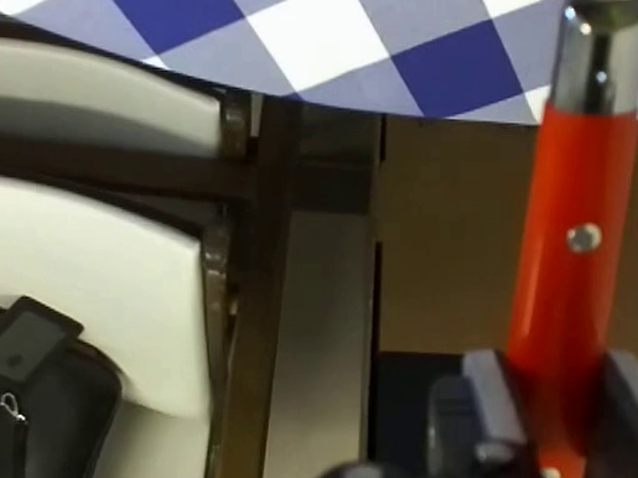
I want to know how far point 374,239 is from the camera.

Depth: 914 millimetres.

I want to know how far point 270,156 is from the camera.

Depth: 849 millimetres.

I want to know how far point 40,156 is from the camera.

Depth: 825 millimetres.

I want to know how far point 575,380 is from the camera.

Depth: 152 millimetres.

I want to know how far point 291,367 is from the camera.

Depth: 1110 millimetres.

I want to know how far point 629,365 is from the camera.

Depth: 155 millimetres.

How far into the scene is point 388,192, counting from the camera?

I'd estimate 941 millimetres.

